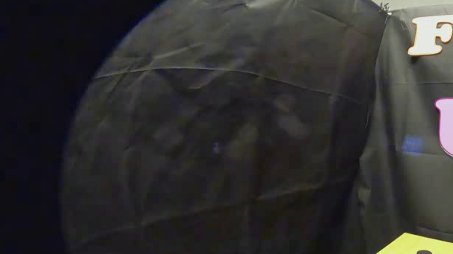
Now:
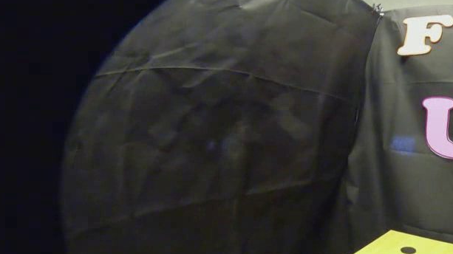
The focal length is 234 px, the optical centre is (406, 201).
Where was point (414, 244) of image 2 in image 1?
[429, 246]
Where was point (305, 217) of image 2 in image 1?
[318, 221]
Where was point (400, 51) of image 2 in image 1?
[410, 51]
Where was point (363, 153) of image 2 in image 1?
[374, 154]
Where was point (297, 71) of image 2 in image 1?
[307, 71]
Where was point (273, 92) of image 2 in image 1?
[277, 93]
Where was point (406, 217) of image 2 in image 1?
[420, 219]
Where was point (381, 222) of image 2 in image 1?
[395, 225]
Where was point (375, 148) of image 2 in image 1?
[386, 150]
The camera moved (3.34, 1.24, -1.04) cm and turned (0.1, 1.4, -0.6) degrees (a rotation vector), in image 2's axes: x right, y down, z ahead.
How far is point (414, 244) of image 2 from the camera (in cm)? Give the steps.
Same point in image 1: (429, 246)
Lens distortion: too large to triangulate
Depth by eye ≈ 79.5 cm
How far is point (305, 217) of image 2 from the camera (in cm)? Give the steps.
Same point in image 1: (318, 221)
Lens distortion: too large to triangulate
Depth by eye ≈ 80.9 cm
